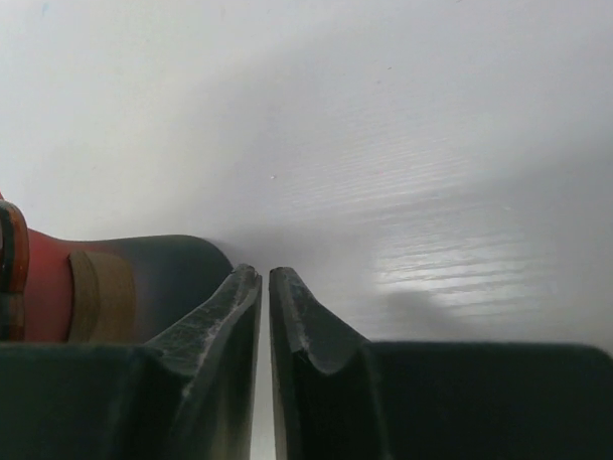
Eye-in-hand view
Operator: Which is the more faraway one, the spot at (364, 311) or the spot at (253, 199)?
Robot: That would be the spot at (253, 199).
Operator: From where this photo was taken, how far away is the spot at (81, 169)?
Robot: I'd estimate 343 mm.
Operator: Estimate the true distance between the spot at (13, 186) and the spot at (442, 294).
Robot: Roughly 393 mm in a straight line.
Operator: Give the depth of the spot at (350, 122) relative to the camera.
Robot: Around 237 mm.
